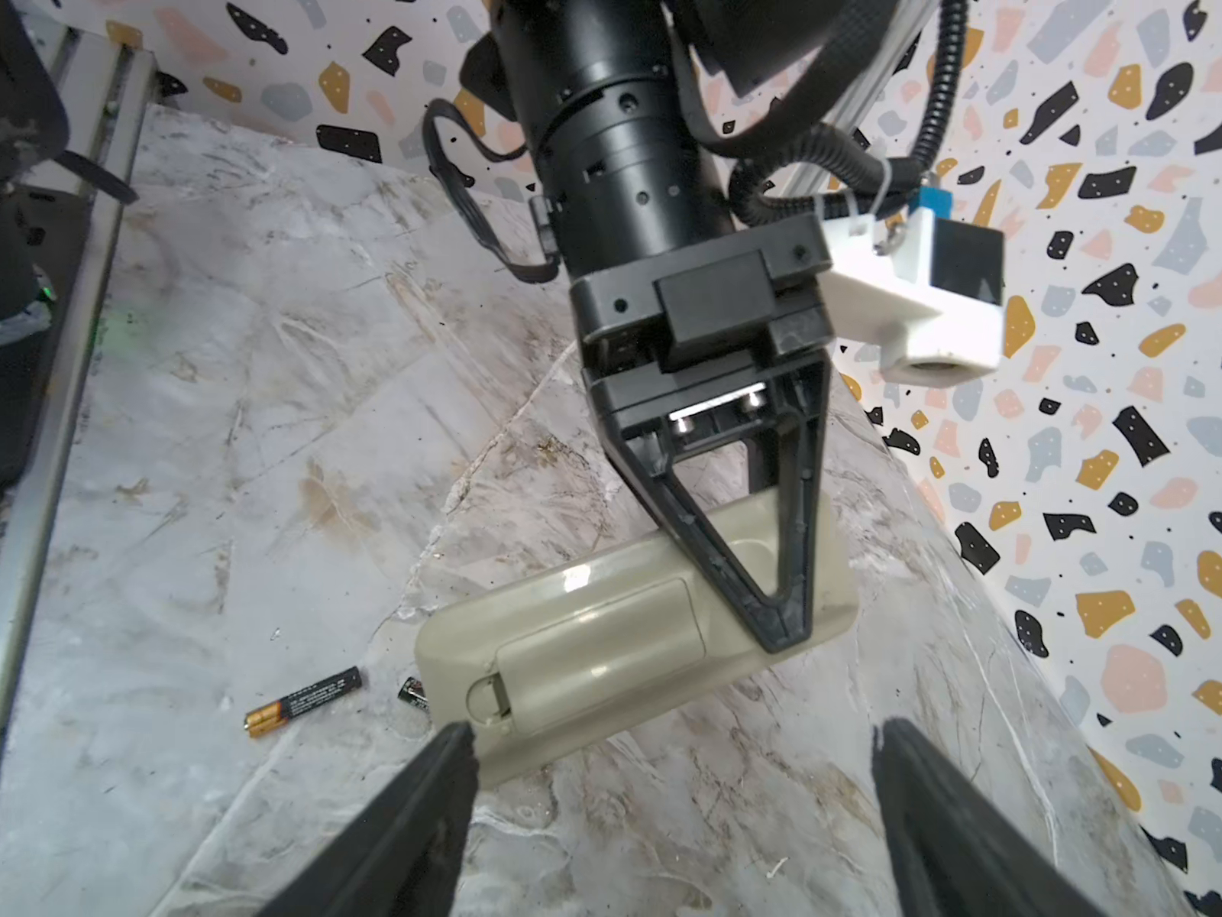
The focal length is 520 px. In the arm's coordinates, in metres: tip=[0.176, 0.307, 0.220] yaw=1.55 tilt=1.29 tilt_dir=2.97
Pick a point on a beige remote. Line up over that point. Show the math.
Beige remote: pixel (591, 650)
Going straight down, the gripper lands at: (456, 898)
Error right in the image ~ -0.003 m
Error up in the image ~ 0.036 m
Image right, in the arm's axes = (cos(yaw), sin(yaw)) = (cos(1.55), sin(1.55)) = (0.021, 1.000)
Image up, in the arm's axes = (-sin(yaw), cos(yaw)) = (-1.000, 0.021)
Move = error right * image right + error up * image up = -0.003 * (0.021, 1.000) + 0.036 * (-1.000, 0.021) = (-0.036, -0.002) m
New position = tip + move = (0.176, 0.307) + (-0.036, -0.002) = (0.140, 0.305) m
Length of the move = sqrt((-0.036)**2 + (-0.002)**2) = 0.036 m
Lined up already (within 0.02 m)? 0.036 >= 0.02, so no
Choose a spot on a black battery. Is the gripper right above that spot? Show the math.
Black battery: pixel (306, 704)
Going straight down, the gripper lands at: (456, 898)
Error right in the image ~ -0.084 m
Error up in the image ~ 0.060 m
Image right, in the arm's axes = (cos(yaw), sin(yaw)) = (cos(1.55), sin(1.55)) = (0.021, 1.000)
Image up, in the arm's axes = (-sin(yaw), cos(yaw)) = (-1.000, 0.021)
Move = error right * image right + error up * image up = -0.084 * (0.021, 1.000) + 0.060 * (-1.000, 0.021) = (-0.062, -0.083) m
New position = tip + move = (0.176, 0.307) + (-0.062, -0.083) = (0.114, 0.224) m
Length of the move = sqrt((-0.062)**2 + (-0.083)**2) = 0.104 m
Lined up (within 0.02 m)? 0.104 >= 0.02, so no
